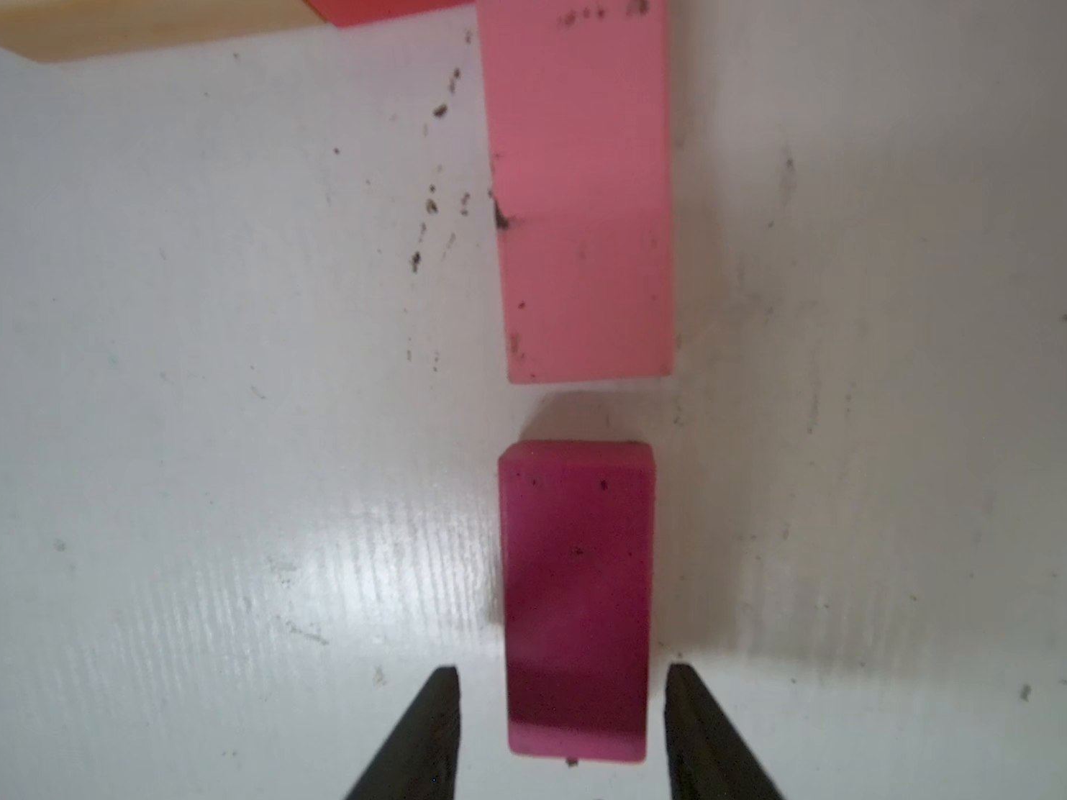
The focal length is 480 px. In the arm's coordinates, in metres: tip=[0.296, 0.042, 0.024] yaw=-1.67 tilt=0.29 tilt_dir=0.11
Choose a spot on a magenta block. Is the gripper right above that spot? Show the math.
Magenta block: at (575, 591)
Where the gripper would land: (555, 693)
Offset right in the image ≈ 0.004 m
Offset up in the image ≈ 0.020 m
Image right, in the arm's axes = (cos(yaw), sin(yaw)) = (cos(-1.67), sin(-1.67)) = (-0.099, -0.995)
Image up, in the arm's axes = (-sin(yaw), cos(yaw)) = (0.995, -0.099)
Move = offset right * image right + offset up * image up = 0.004 * (-0.099, -0.995) + 0.020 * (0.995, -0.099) = (0.020, -0.006) m
Target = tip + move = (0.296, 0.042) + (0.020, -0.006) = (0.316, 0.036) m
Length of the move = sqrt(0.020^2 + (-0.006)^2) = 0.021 m
Lined up (within 0.02 m)? 0.021 >= 0.02, so no
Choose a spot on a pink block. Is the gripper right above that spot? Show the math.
Pink block: at (582, 196)
Where the gripper would land: (555, 693)
Offset right in the image ≈ 0.004 m
Offset up in the image ≈ 0.089 m
Image right, in the arm's axes = (cos(yaw), sin(yaw)) = (cos(-1.67), sin(-1.67)) = (-0.099, -0.995)
Image up, in the arm's axes = (-sin(yaw), cos(yaw)) = (0.995, -0.099)
Move = offset right * image right + offset up * image up = 0.004 * (-0.099, -0.995) + 0.089 * (0.995, -0.099) = (0.088, -0.013) m
Target = tip + move = (0.296, 0.042) + (0.088, -0.013) = (0.384, 0.029) m
Length of the move = sqrt(0.088^2 + (-0.013)^2) = 0.089 m
Lined up (within 0.02 m)? 0.089 >= 0.02, so no
